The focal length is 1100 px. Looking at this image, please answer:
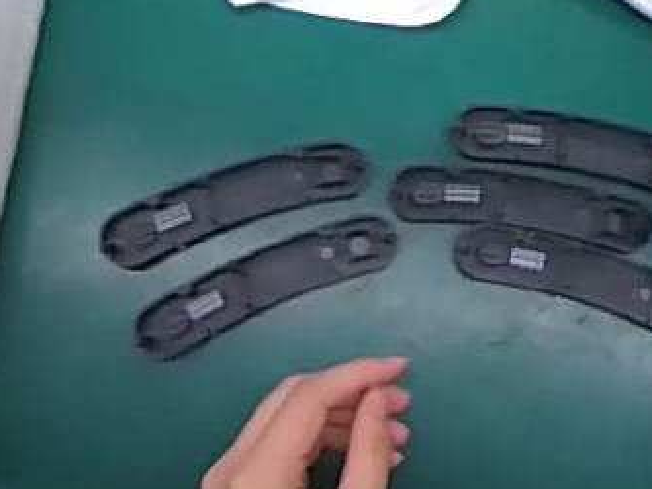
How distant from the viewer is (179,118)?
1.721 ft

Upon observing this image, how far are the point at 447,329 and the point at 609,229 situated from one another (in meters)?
0.089

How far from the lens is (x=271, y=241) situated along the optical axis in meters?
0.518

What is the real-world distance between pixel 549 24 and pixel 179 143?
0.183 metres

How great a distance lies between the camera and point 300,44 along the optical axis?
52.7 centimetres

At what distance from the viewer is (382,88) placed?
52.7 centimetres

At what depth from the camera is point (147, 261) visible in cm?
52.7

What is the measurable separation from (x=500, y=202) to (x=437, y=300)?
0.054m

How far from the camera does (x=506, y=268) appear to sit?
1.675ft

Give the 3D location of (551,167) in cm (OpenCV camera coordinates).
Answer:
(10.6, -3.7, 51.1)

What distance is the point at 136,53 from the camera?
0.526 metres

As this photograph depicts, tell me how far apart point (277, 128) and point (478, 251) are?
4.36 inches

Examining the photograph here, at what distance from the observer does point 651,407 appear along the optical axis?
1.650 feet

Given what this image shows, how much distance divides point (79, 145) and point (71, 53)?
42mm

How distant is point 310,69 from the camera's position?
527 millimetres

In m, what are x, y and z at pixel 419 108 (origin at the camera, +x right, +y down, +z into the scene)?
(0.045, -0.065, 0.526)

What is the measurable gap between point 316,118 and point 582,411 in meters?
0.186

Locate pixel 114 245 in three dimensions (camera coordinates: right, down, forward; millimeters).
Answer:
(-96, 1, 524)
